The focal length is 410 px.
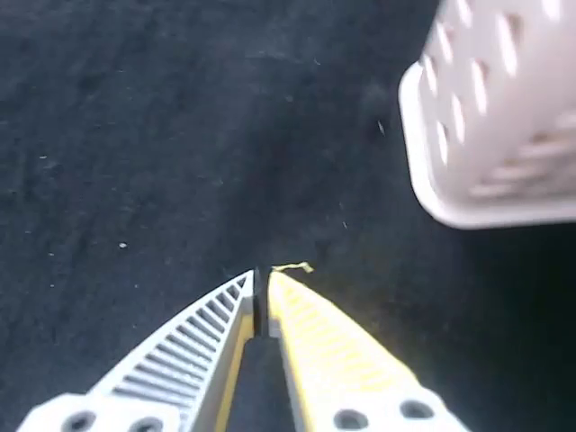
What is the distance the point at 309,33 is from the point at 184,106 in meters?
0.064

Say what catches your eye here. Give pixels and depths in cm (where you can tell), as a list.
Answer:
- thin tan fibre (292, 267): 15.4 cm
- basket (504, 117)

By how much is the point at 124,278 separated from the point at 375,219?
0.327 feet

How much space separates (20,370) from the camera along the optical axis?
0.153 meters

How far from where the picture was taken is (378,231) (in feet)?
0.510

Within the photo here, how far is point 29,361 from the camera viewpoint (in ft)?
0.502

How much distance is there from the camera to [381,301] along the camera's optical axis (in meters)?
0.148

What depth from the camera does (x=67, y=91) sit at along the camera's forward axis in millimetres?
182

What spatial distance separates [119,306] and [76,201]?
48 mm

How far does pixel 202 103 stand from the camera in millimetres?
175

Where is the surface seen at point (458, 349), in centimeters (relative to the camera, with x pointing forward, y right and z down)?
(14.2, 6.3, 4.8)

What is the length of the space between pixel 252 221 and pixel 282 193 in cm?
1.7

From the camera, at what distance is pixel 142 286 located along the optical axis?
0.157 metres

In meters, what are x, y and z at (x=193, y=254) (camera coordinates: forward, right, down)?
(0.158, -0.033, 0.017)

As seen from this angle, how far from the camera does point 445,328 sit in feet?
0.474
